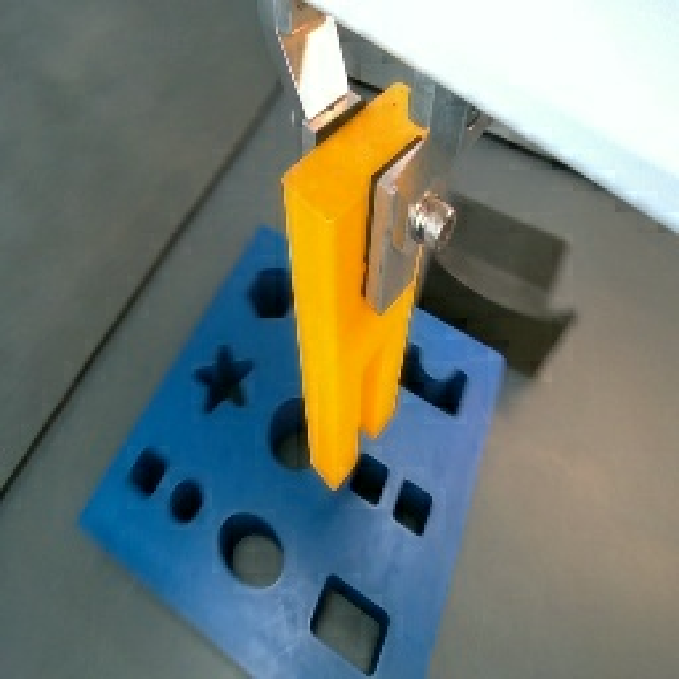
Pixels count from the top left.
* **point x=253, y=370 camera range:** 316 millimetres.
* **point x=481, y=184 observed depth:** 471 millimetres.
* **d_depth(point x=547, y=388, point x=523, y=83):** 302 millimetres.
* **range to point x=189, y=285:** 406 millimetres.
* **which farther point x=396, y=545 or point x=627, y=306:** Point x=627, y=306.
